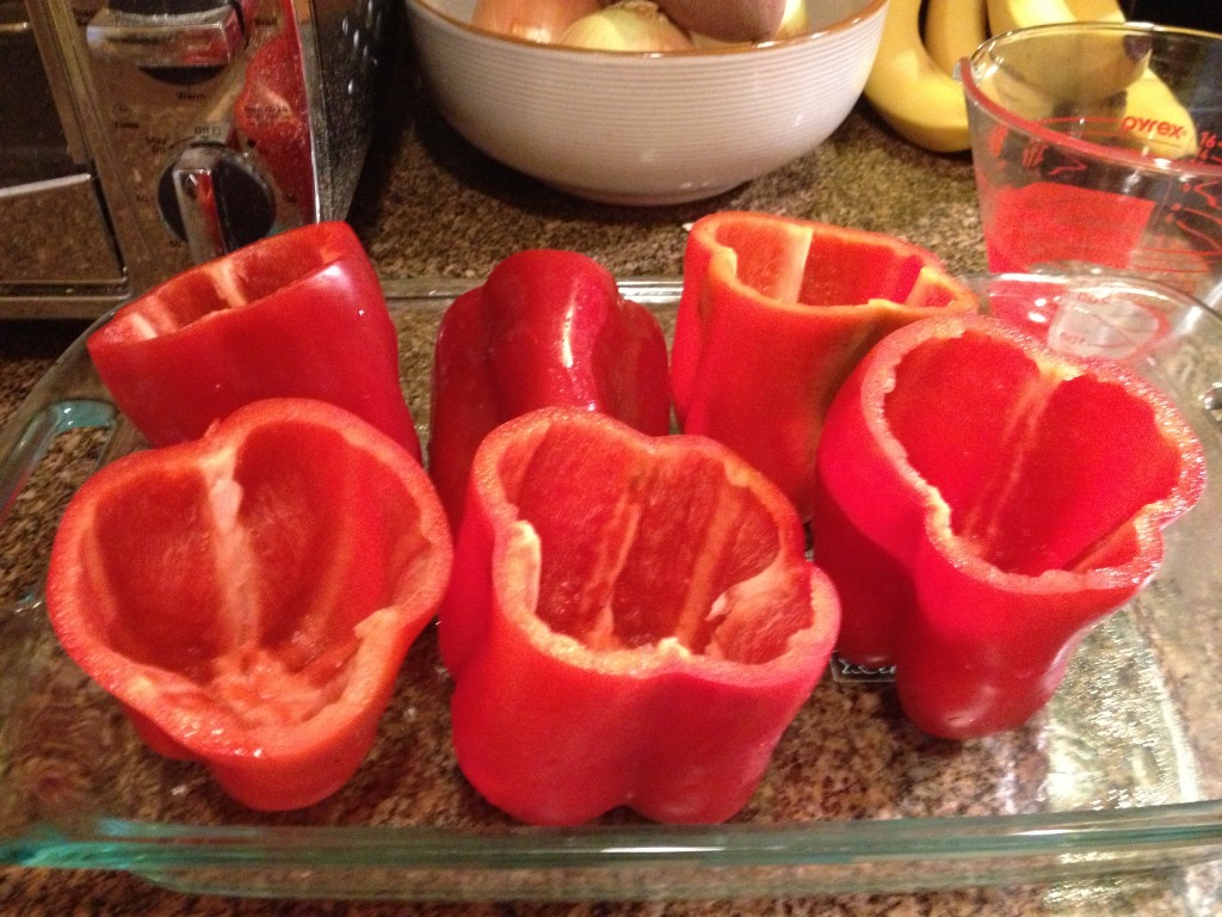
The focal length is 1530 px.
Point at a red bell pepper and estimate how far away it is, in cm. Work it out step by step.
Pixel: (991, 514)
Opposite edges: (907, 712), (1057, 356)
Apparent size = sqrt((1057 - 907)**2 + (712 - 356)**2) = 386 px
Real size ~ 10.3 cm
Distance = focal length * real size / apparent size = 1530 * 10.3 / 386 = 40.8 cm
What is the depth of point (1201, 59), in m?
0.540
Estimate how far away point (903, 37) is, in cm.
61.7
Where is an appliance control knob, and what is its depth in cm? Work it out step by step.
Pixel: (215, 201)
Opposite edges: (168, 167), (263, 237)
Apparent size = sqrt((263 - 168)**2 + (237 - 167)**2) = 118 px
Real size ~ 3.5 cm
Distance = focal length * real size / apparent size = 1530 * 3.5 / 118 = 45.4 cm
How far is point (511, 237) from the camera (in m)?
0.566
